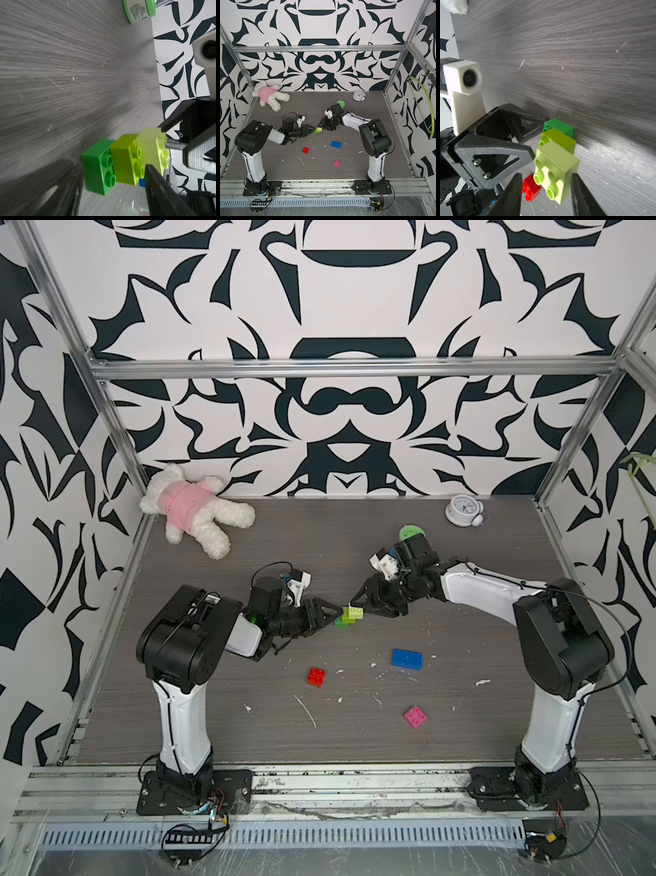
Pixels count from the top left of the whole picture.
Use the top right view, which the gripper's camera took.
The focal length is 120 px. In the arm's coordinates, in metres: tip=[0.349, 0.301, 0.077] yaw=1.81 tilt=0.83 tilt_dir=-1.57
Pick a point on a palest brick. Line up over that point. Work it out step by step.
Palest brick: pixel (558, 159)
Where the gripper would land: (552, 178)
Gap right in the image ≈ 0.000 m
Gap up in the image ≈ 0.012 m
Image right, in the arm's axes = (cos(yaw), sin(yaw)) = (cos(1.81), sin(1.81)) = (-0.237, 0.972)
Image up, in the arm's axes = (-sin(yaw), cos(yaw)) = (-0.972, -0.237)
Move = gap right × image right + gap up × image up = 0.000 × (-0.237, 0.972) + 0.012 × (-0.972, -0.237) = (-0.012, -0.003) m
Goal = tip + move = (0.349, 0.301) + (-0.012, -0.003) = (0.337, 0.298) m
Length of the move = √((-0.012)² + (-0.003)²) = 0.012 m
Lined up already (within 0.02 m)? 0.012 < 0.02, so yes
